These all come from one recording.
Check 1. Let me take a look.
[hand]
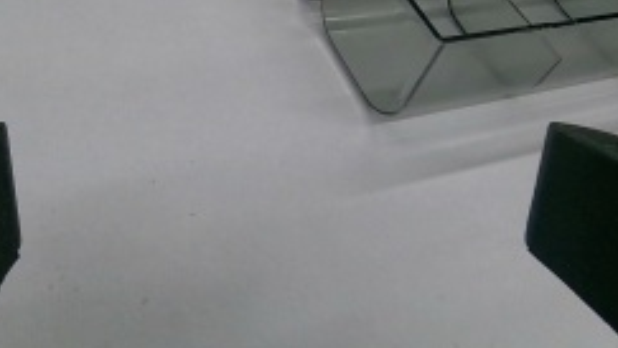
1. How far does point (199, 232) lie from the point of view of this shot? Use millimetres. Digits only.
157
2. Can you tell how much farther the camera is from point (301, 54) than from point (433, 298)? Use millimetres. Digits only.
41
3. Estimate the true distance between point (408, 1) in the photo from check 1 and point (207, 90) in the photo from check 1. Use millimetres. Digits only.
71
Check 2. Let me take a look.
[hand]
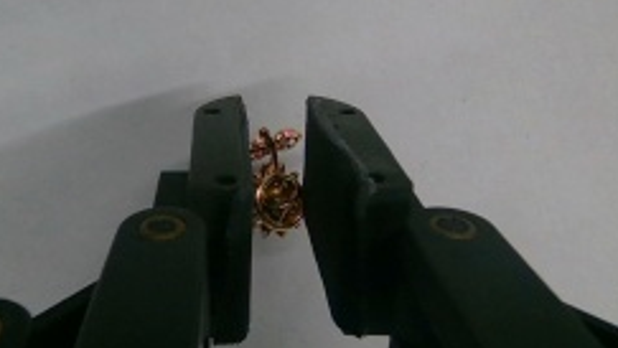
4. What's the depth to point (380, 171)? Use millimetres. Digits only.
83
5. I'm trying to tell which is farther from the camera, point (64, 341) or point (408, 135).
point (408, 135)
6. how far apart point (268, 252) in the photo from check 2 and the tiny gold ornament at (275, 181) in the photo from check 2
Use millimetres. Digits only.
15
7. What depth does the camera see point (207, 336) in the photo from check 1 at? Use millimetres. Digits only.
142
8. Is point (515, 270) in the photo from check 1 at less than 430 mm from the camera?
Yes
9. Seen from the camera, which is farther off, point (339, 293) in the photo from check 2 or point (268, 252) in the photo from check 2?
point (268, 252) in the photo from check 2
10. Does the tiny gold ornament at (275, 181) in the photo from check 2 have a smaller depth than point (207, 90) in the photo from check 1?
Yes
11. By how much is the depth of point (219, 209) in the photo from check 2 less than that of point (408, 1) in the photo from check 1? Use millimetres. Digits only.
87
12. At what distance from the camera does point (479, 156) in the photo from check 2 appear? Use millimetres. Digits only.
146
